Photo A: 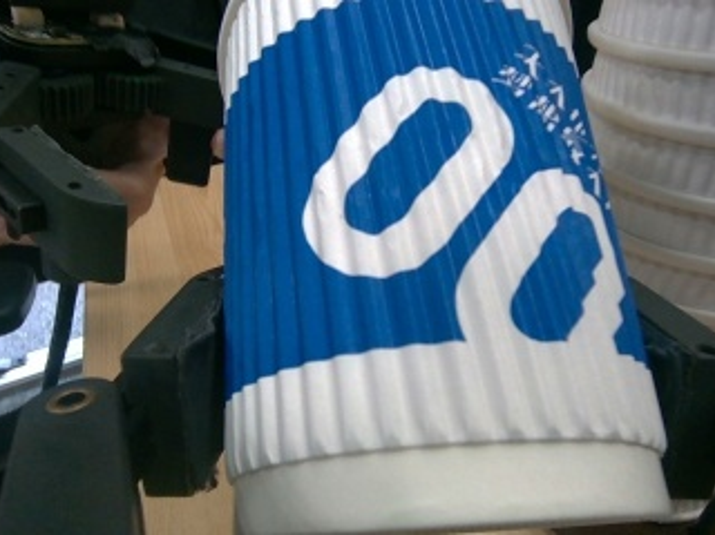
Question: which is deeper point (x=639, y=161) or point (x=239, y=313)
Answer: point (x=639, y=161)

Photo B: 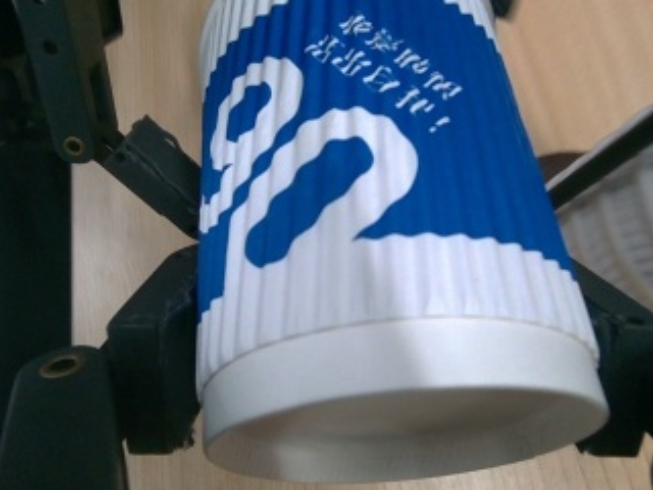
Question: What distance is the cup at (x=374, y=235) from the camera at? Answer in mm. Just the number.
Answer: 55

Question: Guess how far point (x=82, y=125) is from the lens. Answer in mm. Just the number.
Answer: 111

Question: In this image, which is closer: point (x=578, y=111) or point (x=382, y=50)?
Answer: point (x=382, y=50)

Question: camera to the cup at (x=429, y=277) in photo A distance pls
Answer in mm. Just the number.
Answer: 58

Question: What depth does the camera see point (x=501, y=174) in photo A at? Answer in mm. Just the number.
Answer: 62

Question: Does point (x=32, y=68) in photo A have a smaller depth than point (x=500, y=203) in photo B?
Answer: No.

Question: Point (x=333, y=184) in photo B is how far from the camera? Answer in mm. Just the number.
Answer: 59

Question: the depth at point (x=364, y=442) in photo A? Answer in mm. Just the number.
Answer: 53

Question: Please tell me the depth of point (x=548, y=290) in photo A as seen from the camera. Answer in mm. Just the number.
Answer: 59

